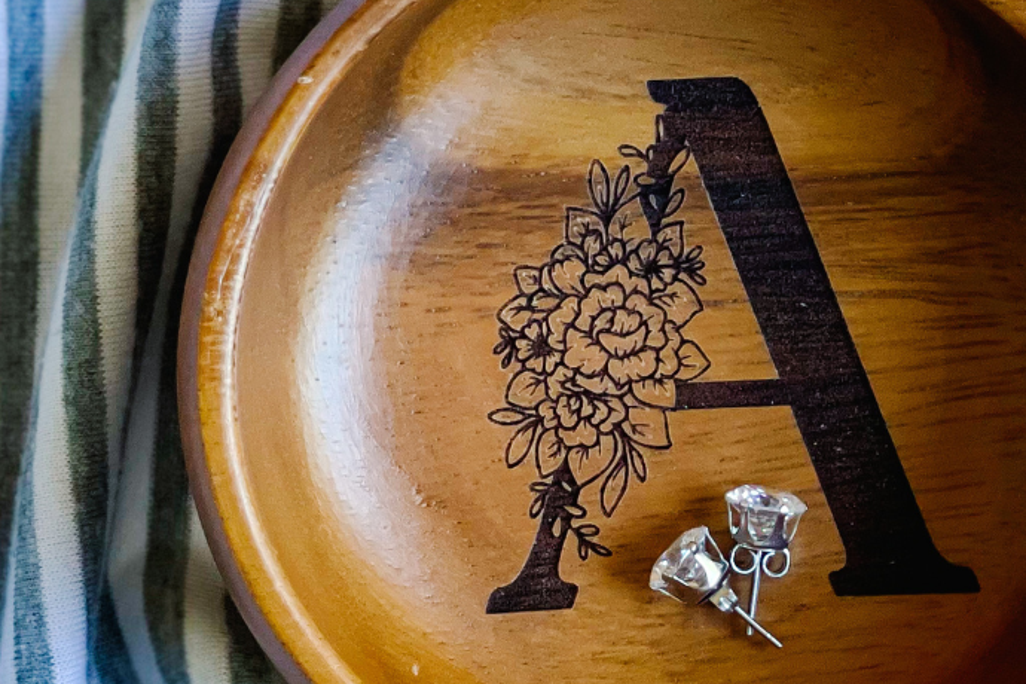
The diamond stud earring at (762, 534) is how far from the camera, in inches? 8.4 in from the camera.
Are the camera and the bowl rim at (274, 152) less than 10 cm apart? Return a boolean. False
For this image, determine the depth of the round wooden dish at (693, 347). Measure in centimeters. 21.9 cm.
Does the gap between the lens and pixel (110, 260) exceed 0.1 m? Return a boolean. True
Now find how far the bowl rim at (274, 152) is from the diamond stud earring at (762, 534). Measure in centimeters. roughly 6.1 cm
